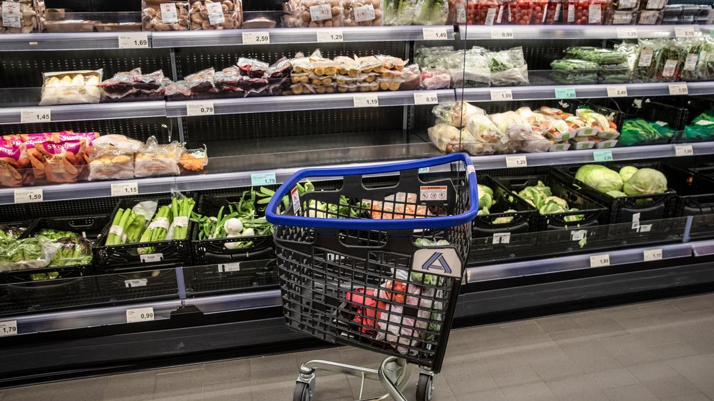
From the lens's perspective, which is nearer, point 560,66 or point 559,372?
point 559,372

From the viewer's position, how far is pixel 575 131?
3.05 meters

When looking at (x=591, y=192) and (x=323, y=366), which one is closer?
(x=323, y=366)

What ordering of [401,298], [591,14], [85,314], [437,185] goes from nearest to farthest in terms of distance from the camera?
[401,298] < [437,185] < [85,314] < [591,14]

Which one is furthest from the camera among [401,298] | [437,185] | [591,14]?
[591,14]

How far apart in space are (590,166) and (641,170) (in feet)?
0.93

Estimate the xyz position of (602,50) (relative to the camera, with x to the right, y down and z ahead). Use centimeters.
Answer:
(145, -89, 318)

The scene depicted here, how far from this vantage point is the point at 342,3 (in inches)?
105

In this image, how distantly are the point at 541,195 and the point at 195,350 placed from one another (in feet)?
6.84

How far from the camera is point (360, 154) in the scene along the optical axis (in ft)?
9.34

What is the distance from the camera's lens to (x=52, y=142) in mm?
2514

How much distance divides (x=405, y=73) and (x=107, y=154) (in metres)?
1.54

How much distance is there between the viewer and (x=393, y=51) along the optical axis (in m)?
3.24

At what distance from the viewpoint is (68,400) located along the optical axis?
92.0 inches

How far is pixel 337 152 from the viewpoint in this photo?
289cm

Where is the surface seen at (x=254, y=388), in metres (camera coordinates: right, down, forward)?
(-0.46, 0.84, 2.41)

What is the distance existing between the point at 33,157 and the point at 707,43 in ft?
12.2

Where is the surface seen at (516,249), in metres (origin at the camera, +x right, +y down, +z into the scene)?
(0.85, 0.26, 2.86)

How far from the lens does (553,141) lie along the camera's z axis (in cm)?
304

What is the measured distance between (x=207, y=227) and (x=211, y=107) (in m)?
0.59

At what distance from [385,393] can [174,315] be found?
1154 millimetres

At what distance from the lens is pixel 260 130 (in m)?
3.24

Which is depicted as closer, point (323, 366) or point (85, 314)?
point (323, 366)
